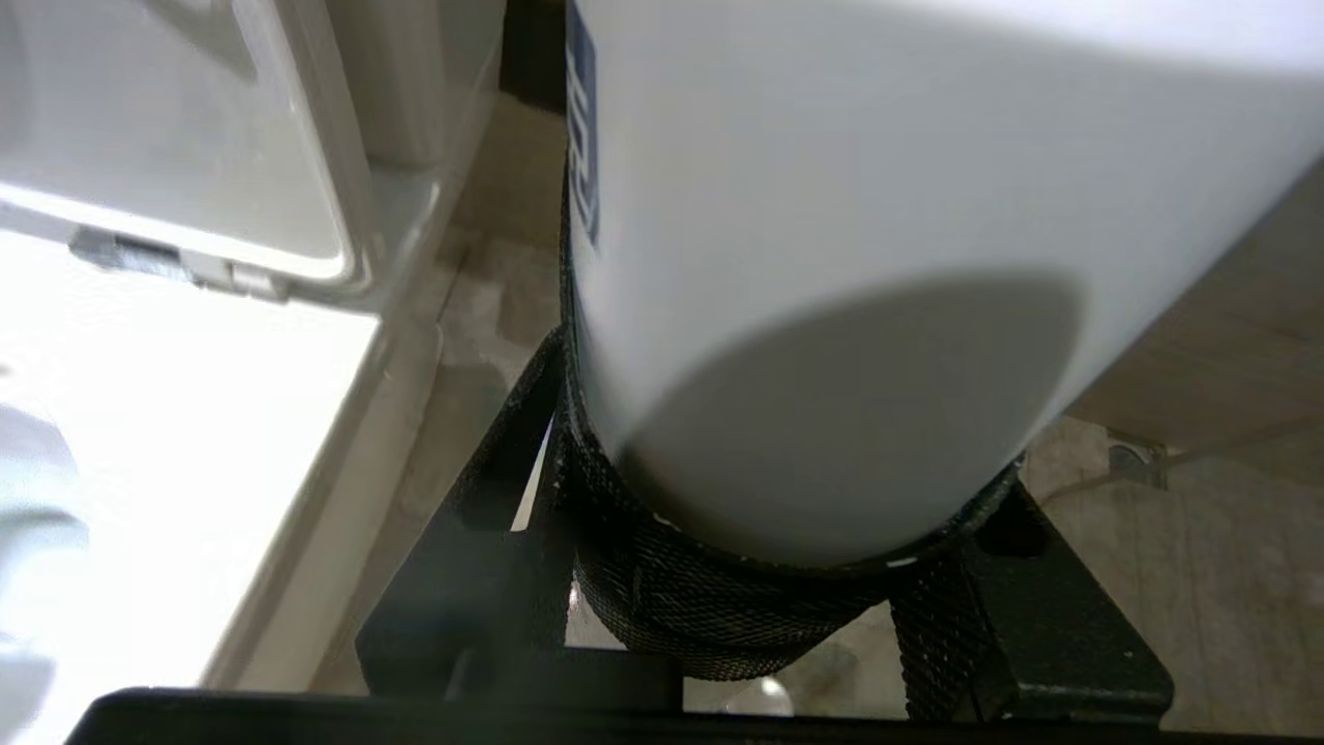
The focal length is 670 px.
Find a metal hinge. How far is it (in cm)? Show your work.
Location: (117, 251)
Edges: (69, 243), (288, 287)
Apparent size = √((288 − 69)² + (287 − 243)²) = 223 px
Real size ≈ 10.7 cm
Distance = focal length × real size ÷ apparent size = 670 × 10.7 ÷ 223 = 32.1 cm
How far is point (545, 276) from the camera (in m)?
0.885
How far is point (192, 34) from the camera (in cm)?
21.7
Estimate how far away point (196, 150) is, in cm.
26.5
